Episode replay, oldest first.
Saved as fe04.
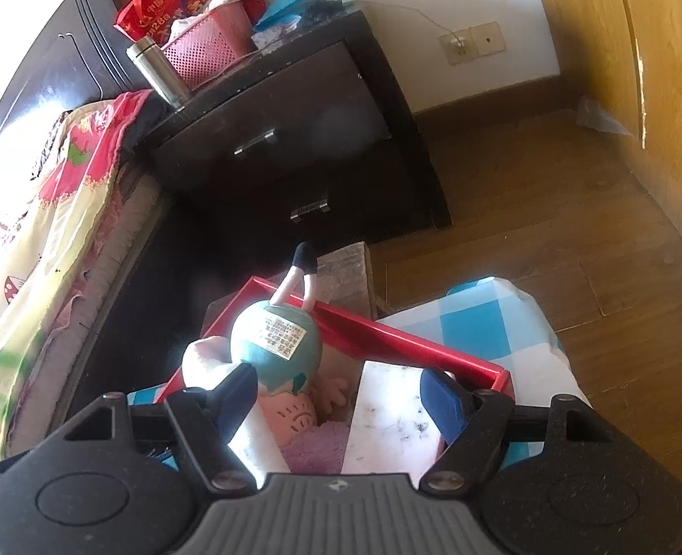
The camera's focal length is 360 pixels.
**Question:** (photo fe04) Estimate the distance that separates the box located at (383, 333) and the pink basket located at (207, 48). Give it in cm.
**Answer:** 74.6 cm.

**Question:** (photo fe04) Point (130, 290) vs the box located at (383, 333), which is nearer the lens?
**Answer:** The box located at (383, 333).

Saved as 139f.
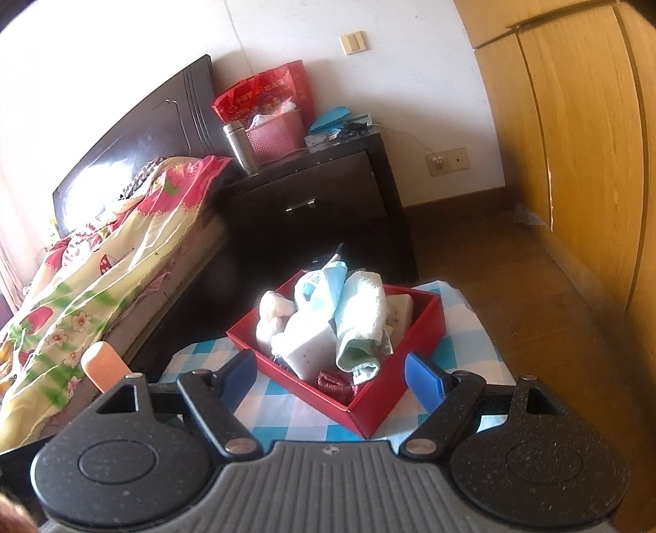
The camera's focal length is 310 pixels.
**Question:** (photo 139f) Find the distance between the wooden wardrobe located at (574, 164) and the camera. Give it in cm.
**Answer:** 48.3 cm.

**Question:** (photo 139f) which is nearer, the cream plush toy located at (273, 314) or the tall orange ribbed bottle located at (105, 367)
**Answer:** The tall orange ribbed bottle.

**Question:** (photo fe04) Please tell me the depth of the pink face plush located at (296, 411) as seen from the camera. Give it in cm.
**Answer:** 25.9 cm.

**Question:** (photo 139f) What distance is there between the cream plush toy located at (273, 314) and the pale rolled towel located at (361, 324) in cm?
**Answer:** 18.6 cm.

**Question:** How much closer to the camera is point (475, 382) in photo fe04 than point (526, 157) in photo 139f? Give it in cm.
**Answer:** 54.9 cm.

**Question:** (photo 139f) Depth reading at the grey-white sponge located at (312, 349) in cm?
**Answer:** 30.7 cm.

